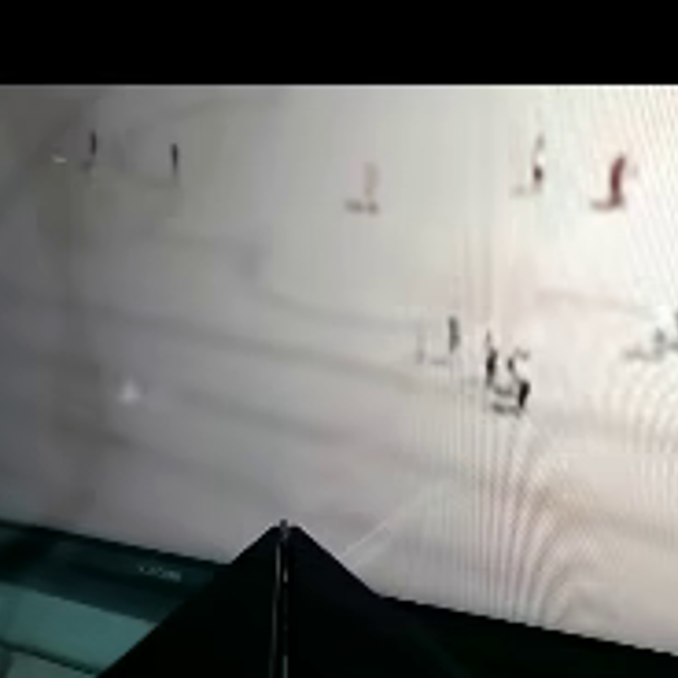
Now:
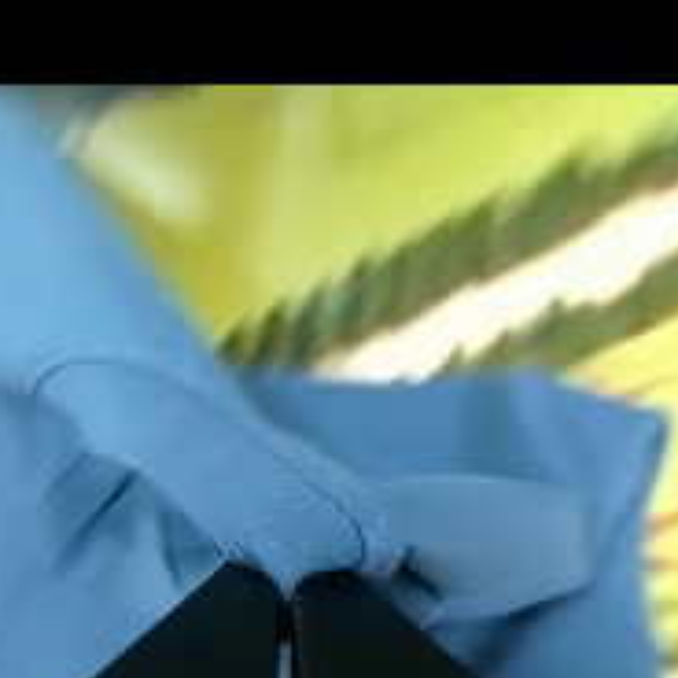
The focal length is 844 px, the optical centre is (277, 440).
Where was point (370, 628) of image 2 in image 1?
on the gripper
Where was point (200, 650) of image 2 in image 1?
on the gripper
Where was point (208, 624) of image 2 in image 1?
on the gripper
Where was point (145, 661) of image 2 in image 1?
on the gripper
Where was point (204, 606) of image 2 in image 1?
on the gripper
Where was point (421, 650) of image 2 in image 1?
on the gripper
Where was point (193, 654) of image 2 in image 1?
on the gripper
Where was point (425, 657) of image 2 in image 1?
on the gripper
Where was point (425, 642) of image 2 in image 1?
on the gripper
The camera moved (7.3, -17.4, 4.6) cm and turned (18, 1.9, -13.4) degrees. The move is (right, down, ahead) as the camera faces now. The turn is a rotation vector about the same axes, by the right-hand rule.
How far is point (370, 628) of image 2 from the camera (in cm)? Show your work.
In image 1: it moves with the camera, so can't triangulate
Depth by eye: about 12.0 cm
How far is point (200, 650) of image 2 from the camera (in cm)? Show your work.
In image 1: it moves with the camera, so can't triangulate
Depth by eye: about 11.0 cm
